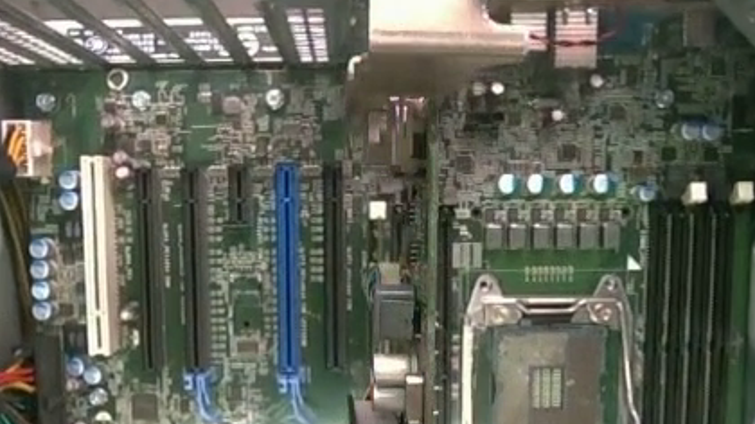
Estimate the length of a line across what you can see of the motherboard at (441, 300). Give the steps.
Physical span ≈ 31.8 cm
Edge pixels: (36, 300), (745, 300)
Span in the image = 745 − 36 = 709 px
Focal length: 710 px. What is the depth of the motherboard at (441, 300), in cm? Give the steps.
Distance from the camera = focal length × physical span / span in the image = 710 × 31.8 / 709 = 31.8 cm
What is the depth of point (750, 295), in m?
0.32
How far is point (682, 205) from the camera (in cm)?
30.7
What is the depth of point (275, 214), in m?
0.31
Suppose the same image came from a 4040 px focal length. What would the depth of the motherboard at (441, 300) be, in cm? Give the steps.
Distance from the camera = focal length × physical span / span in the image = 4040 × 31.8 / 709 = 181.2 cm
